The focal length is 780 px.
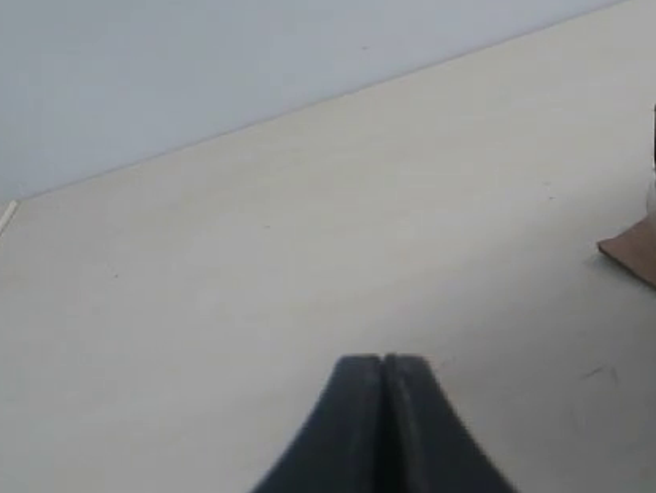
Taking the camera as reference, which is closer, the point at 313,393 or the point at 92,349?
the point at 313,393

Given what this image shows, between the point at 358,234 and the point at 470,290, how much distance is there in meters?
0.105

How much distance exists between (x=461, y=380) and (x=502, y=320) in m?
0.042

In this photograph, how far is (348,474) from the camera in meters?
0.084

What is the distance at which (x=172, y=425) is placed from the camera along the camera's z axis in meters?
0.419

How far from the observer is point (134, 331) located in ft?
1.647

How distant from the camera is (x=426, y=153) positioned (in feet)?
1.808

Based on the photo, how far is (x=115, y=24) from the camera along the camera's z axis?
637mm

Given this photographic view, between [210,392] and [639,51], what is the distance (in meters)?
0.390

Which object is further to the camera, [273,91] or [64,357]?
[273,91]

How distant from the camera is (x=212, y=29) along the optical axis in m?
0.642

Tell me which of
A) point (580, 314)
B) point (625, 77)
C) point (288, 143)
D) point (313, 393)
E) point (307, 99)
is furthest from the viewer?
point (307, 99)

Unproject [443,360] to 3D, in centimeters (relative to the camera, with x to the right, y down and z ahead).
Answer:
(5.7, 5.6, 38.4)

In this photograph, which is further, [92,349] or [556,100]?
[556,100]

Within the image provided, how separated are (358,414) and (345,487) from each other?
16 mm

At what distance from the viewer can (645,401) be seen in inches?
12.70

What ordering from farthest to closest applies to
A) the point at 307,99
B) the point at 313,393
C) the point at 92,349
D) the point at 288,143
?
the point at 307,99 → the point at 288,143 → the point at 92,349 → the point at 313,393

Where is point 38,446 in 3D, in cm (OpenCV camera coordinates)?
(-15.5, 10.7, 44.5)

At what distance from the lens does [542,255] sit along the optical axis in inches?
16.51

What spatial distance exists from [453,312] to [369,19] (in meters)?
0.326

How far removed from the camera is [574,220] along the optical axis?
433 millimetres

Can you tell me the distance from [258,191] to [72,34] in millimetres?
205

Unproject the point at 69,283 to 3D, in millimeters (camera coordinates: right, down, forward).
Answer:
(-185, 26, 581)
